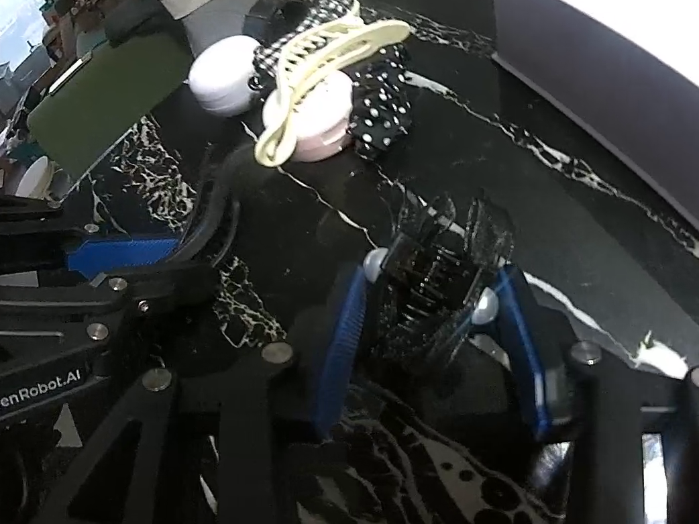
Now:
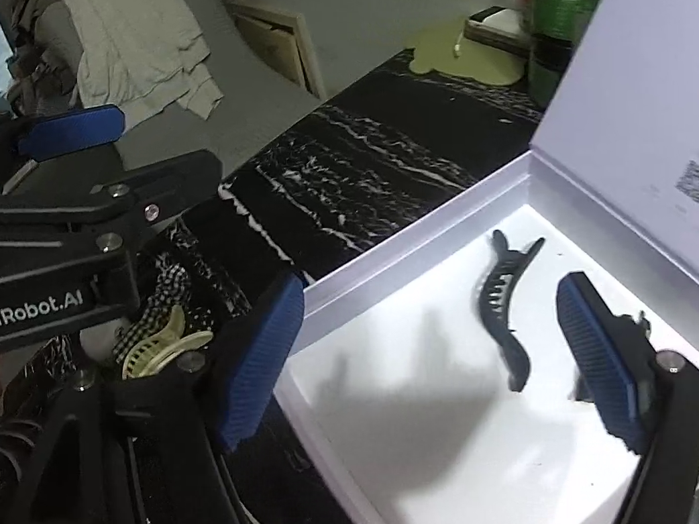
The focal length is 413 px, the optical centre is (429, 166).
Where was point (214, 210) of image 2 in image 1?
out of view
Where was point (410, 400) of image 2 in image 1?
hidden
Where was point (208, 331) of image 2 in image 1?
[406, 24]
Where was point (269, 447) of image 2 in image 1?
[506, 145]
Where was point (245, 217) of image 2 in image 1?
out of view
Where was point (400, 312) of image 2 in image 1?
[619, 16]
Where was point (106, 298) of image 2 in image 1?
on the gripper
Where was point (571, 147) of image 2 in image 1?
out of view
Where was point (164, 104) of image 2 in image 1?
out of view
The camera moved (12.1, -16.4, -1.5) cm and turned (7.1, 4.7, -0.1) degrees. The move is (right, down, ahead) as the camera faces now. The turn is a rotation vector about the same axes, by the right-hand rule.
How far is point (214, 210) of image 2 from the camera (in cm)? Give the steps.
Same point in image 1: out of view, so can't triangulate
Depth by eye ≈ 35.0 cm
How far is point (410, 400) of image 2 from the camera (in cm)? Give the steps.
Same point in image 1: hidden, so can't triangulate
Depth by eye ≈ 22.2 cm
